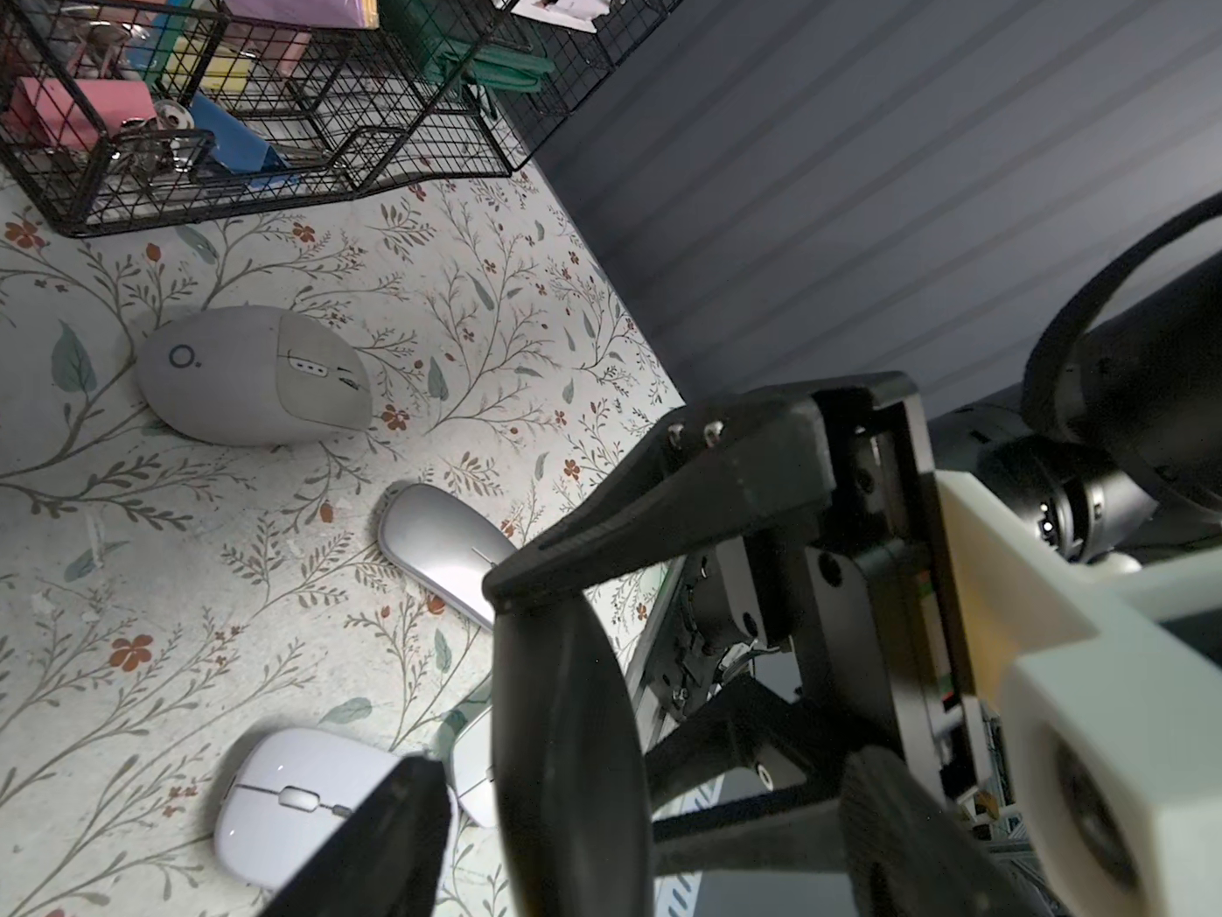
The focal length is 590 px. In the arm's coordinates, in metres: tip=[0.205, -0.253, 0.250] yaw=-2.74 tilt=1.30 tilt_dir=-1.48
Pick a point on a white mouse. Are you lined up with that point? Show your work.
White mouse: at (309, 774)
Where the gripper would land if it went straight down: (167, 891)
Gap right in the picture ≈ 0.031 m
Gap up in the picture ≈ 0.039 m
Picture right, in the arm's axes = (cos(yaw), sin(yaw)) = (cos(-2.74), sin(-2.74)) = (-0.920, -0.391)
Picture up, in the arm's axes = (-sin(yaw), cos(yaw)) = (0.391, -0.920)
Move = gap right · picture right + gap up · picture up = 0.031 · (-0.920, -0.391) + 0.039 · (0.391, -0.920) = (-0.013, -0.048) m
Target = tip + move = (0.205, -0.253) + (-0.013, -0.048) = (0.192, -0.301) m
Distance to move = √((-0.013)² + (-0.048)²) = 0.050 m
Lined up (within 0.02 m)? 0.050 ≥ 0.02, so no
